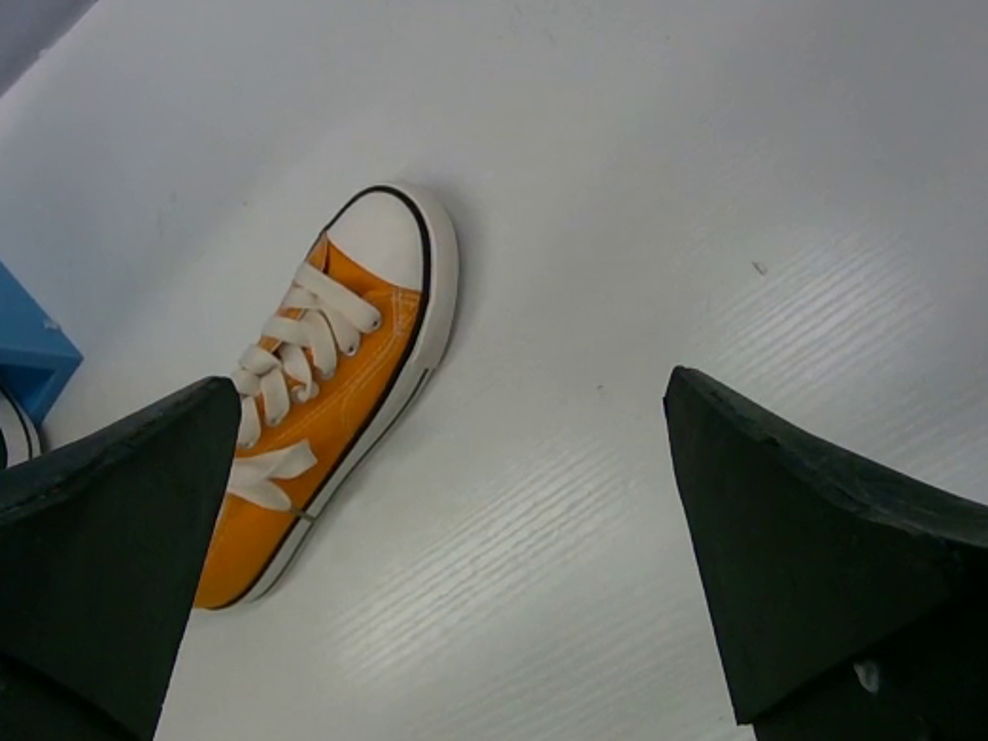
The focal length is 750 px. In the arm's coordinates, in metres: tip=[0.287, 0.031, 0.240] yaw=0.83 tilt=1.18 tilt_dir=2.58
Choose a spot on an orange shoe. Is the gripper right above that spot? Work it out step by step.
Orange shoe: at (352, 343)
Spot straight below the gripper: (662, 452)
Gap right in the image: about -0.133 m
Gap up in the image: about 0.055 m
Image right, in the arm's axes = (cos(yaw), sin(yaw)) = (cos(0.83), sin(0.83)) = (0.675, 0.738)
Image up, in the arm's axes = (-sin(yaw), cos(yaw)) = (-0.738, 0.675)
Move = gap right * image right + gap up * image up = -0.133 * (0.675, 0.738) + 0.055 * (-0.738, 0.675) = (-0.130, -0.061) m
Goal = tip + move = (0.287, 0.031) + (-0.130, -0.061) = (0.157, -0.030) m
Distance to move = sqrt((-0.130)^2 + (-0.061)^2) = 0.144 m
Lined up (within 0.02 m)? 0.144 >= 0.02, so no
